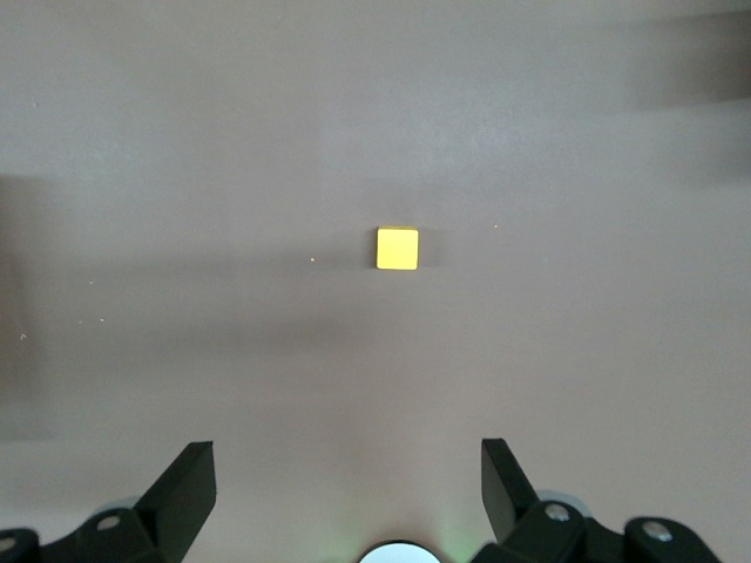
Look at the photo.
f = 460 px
the yellow block at 397,248 separation from fingertips: 41.4 cm.
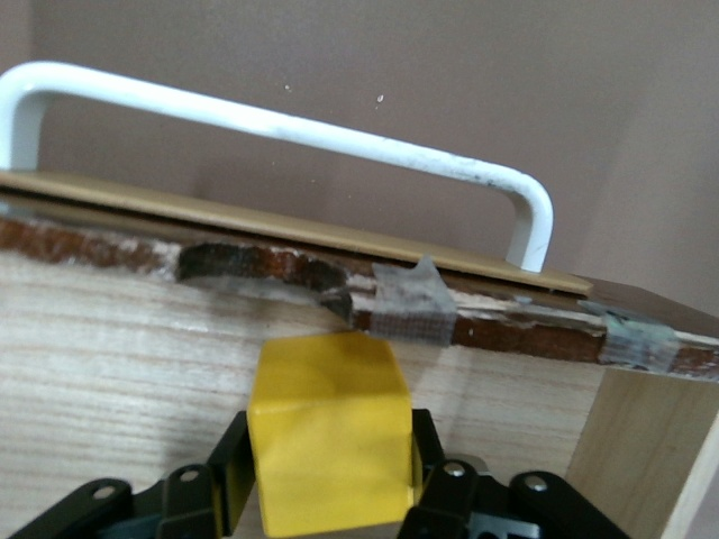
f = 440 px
the yellow block at 326,432 separation from fingertips: 3.1 cm.
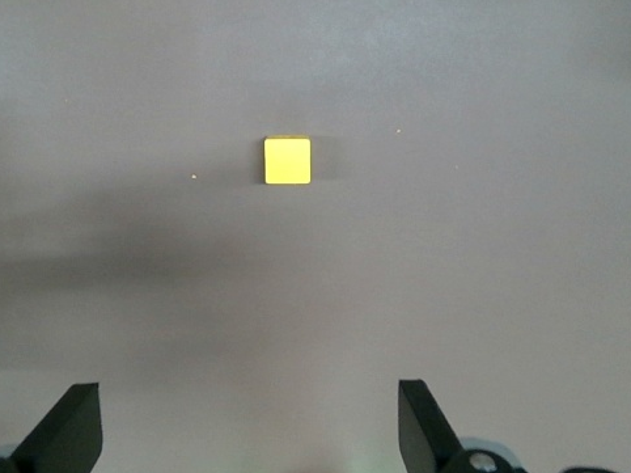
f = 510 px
the block at 287,160 separation from fingertips: 40.8 cm.
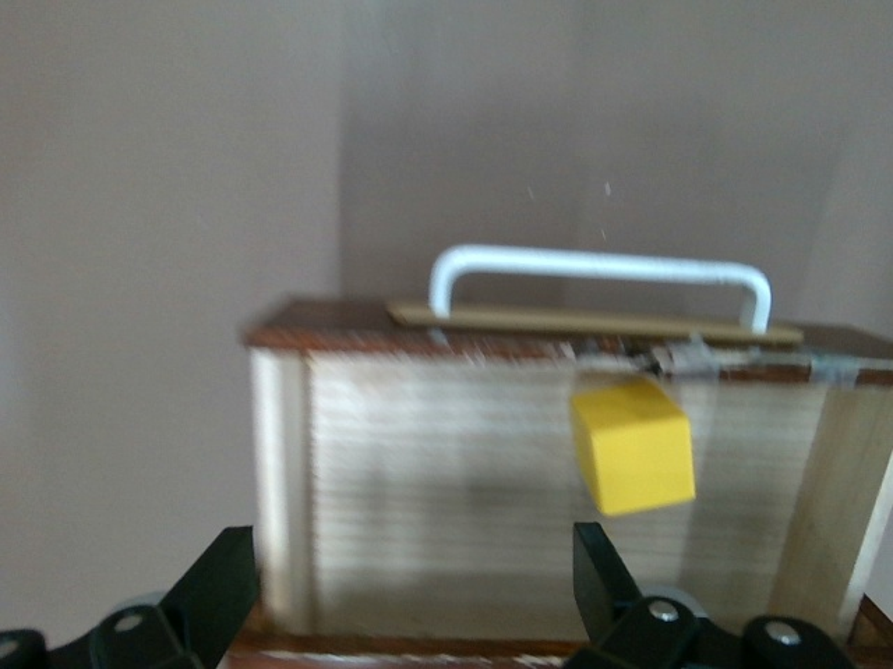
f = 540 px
the yellow block at 635,446 separation from fingertips: 13.8 cm.
